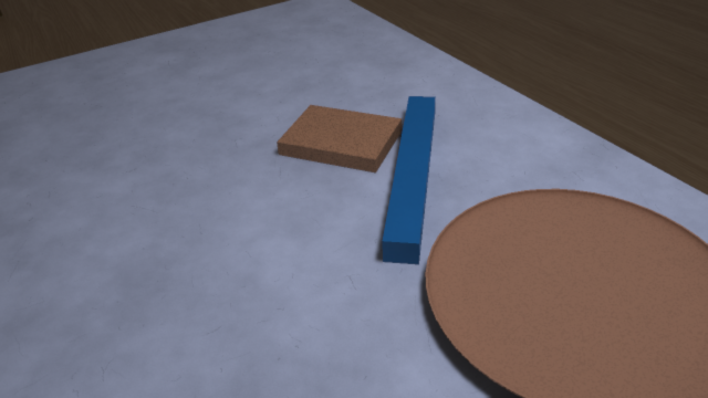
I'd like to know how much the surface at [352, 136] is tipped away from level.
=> 0 degrees.
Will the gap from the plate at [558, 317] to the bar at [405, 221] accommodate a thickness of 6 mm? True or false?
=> True.
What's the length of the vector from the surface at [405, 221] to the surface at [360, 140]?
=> 149 mm.
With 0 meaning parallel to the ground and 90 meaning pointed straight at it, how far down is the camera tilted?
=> 38 degrees.
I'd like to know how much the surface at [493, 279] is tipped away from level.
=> 0 degrees.
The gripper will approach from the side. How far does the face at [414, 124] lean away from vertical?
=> 90 degrees.
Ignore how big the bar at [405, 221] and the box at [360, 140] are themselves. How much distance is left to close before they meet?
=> 4 mm.
